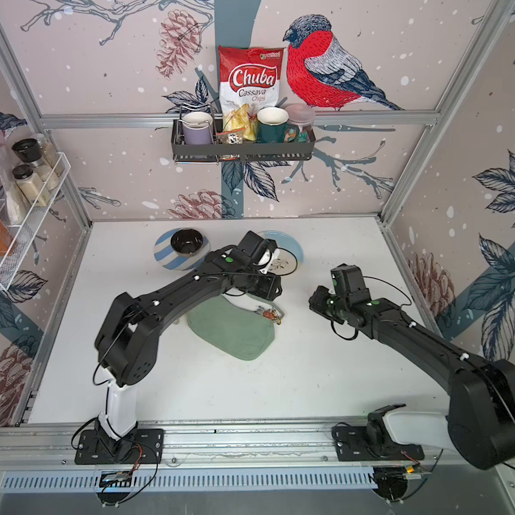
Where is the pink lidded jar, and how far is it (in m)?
(302, 116), 0.860 m
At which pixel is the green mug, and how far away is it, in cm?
(273, 124), 80.7 cm
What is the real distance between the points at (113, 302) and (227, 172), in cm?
76.2
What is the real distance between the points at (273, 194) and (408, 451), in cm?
87.4
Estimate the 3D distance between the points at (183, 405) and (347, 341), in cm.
44.0
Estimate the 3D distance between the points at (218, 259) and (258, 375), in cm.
40.1
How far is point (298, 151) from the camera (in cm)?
90.1
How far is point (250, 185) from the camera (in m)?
1.200
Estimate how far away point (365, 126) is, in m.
1.013
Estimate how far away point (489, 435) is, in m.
0.415
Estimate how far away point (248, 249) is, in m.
0.689
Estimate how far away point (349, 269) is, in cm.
69.5
